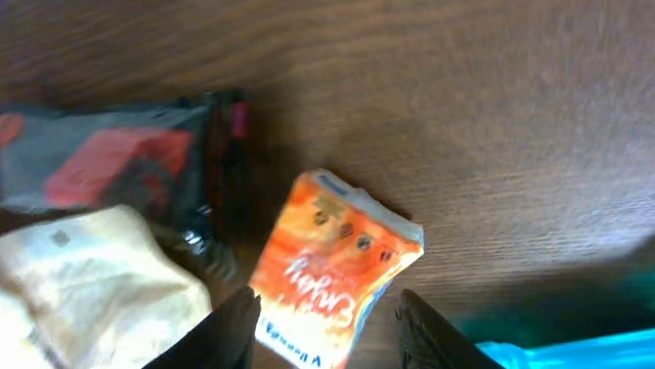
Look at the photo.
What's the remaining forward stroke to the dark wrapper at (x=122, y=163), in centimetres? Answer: 6.2
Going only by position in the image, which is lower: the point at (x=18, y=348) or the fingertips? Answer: the point at (x=18, y=348)
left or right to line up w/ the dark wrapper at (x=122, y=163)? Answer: left
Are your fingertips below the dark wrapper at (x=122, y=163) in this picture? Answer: yes
